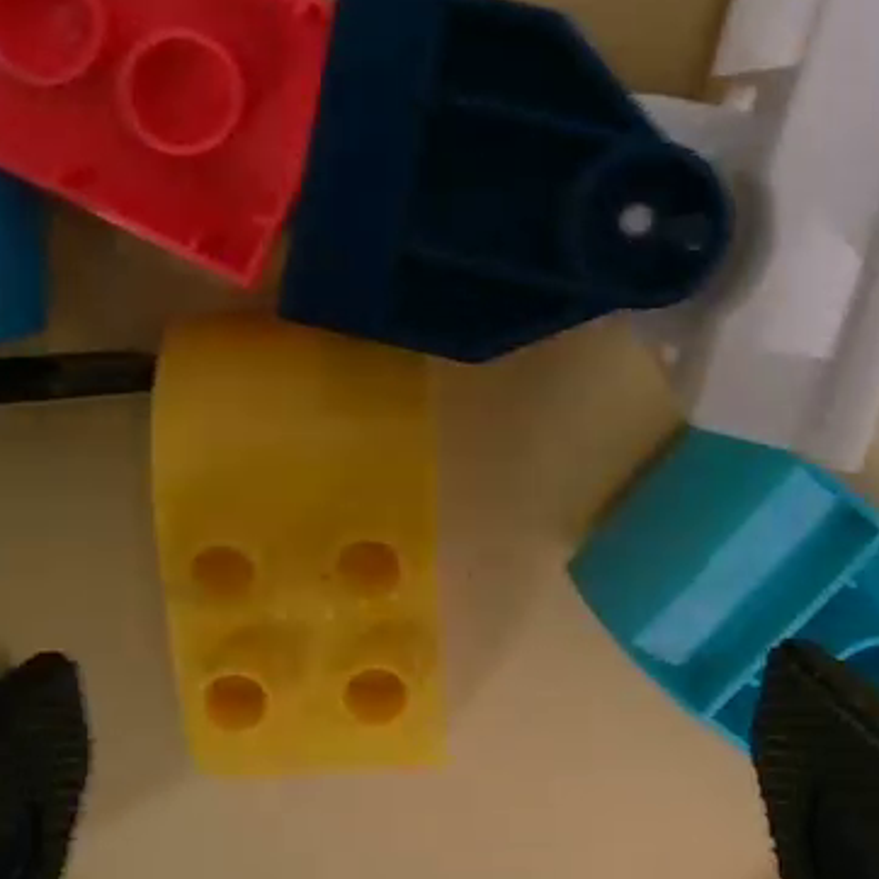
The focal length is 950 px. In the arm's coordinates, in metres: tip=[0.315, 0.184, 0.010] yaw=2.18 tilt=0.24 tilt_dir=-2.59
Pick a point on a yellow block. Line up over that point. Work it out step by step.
Yellow block: at (304, 564)
Spot straight below the gripper: (421, 624)
Error right in the picture ≈ -0.013 m
Error up in the picture ≈ 0.008 m
Picture right, in the arm's axes = (cos(yaw), sin(yaw)) = (cos(2.18), sin(2.18)) = (-0.572, 0.820)
Picture up, in the arm's axes = (-sin(yaw), cos(yaw)) = (-0.820, -0.572)
Move = error right · picture right + error up · picture up = -0.013 · (-0.572, 0.820) + 0.008 · (-0.820, -0.572) = (0.001, -0.015) m
Target = tip + move = (0.315, 0.184) + (0.001, -0.015) = (0.316, 0.169) m
Length of the move = √(0.001² + (-0.015)²) = 0.015 m
Lined up before the move (within 0.02 m)? 0.015 < 0.02, so yes
